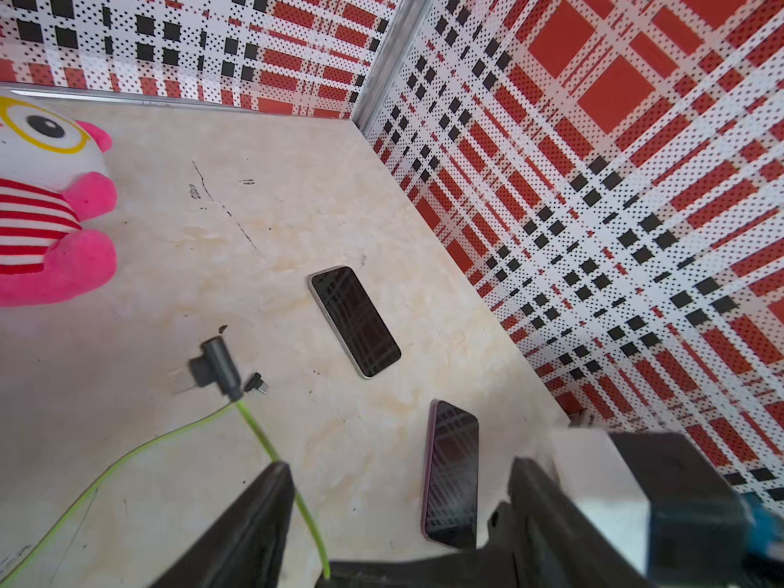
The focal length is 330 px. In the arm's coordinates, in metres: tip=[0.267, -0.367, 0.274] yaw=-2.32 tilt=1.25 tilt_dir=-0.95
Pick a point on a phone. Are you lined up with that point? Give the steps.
Phone: at (370, 346)
Going straight down, the gripper lands at: (234, 557)
Offset right in the picture ~ 0.102 m
Offset up in the picture ~ 0.209 m
Picture right, in the arm's axes = (cos(yaw), sin(yaw)) = (cos(-2.32), sin(-2.32)) = (-0.681, -0.732)
Picture up, in the arm's axes = (-sin(yaw), cos(yaw)) = (0.732, -0.681)
Move = offset right * picture right + offset up * picture up = 0.102 * (-0.681, -0.732) + 0.209 * (0.732, -0.681) = (0.084, -0.217) m
Goal = tip + move = (0.267, -0.367) + (0.084, -0.217) = (0.351, -0.584) m
Distance to move = sqrt(0.084**2 + (-0.217)**2) = 0.233 m
Lined up (within 0.02 m)? 0.233 >= 0.02, so no
